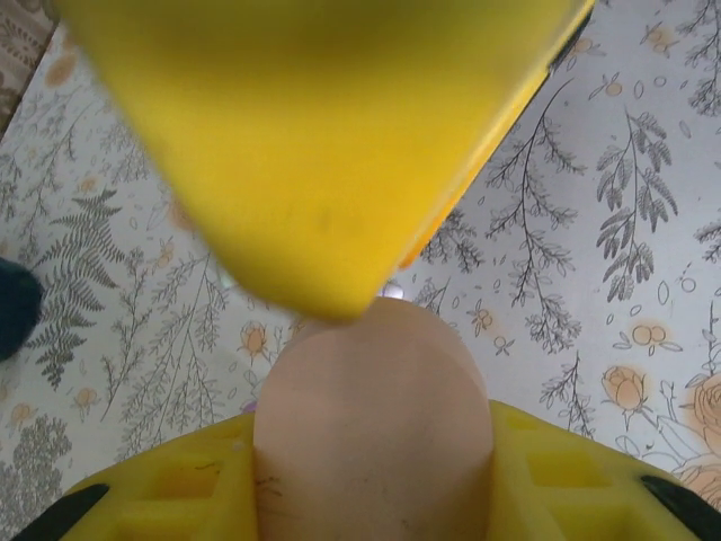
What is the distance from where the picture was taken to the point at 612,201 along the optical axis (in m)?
0.23

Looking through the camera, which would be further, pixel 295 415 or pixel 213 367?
pixel 213 367

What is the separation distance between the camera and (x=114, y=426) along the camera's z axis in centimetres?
28.1

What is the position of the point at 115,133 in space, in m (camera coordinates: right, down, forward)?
(-0.217, -0.120, 0.380)

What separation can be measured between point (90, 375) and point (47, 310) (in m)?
0.08

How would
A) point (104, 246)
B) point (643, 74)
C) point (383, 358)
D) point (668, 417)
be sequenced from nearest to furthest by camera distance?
point (383, 358) → point (668, 417) → point (643, 74) → point (104, 246)

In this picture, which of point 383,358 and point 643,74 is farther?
point 643,74

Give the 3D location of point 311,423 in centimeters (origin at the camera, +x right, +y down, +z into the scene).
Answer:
(-0.8, 2.4, 7.0)

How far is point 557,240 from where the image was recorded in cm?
23.0

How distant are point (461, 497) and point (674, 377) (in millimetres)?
178

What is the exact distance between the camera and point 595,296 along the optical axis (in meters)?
0.22

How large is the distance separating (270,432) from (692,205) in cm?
23.5

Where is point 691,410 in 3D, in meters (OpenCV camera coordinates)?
(0.142, 0.061, 0.188)

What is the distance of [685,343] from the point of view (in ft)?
0.65

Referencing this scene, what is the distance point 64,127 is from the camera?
0.41 metres

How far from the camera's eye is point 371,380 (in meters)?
0.07

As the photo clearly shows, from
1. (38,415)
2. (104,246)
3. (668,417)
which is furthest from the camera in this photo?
(104,246)

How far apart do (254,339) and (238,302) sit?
2.9 centimetres

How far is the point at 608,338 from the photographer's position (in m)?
0.21

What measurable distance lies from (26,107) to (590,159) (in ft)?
1.70

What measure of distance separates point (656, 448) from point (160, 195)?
34.7 centimetres

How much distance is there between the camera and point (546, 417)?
0.673 feet
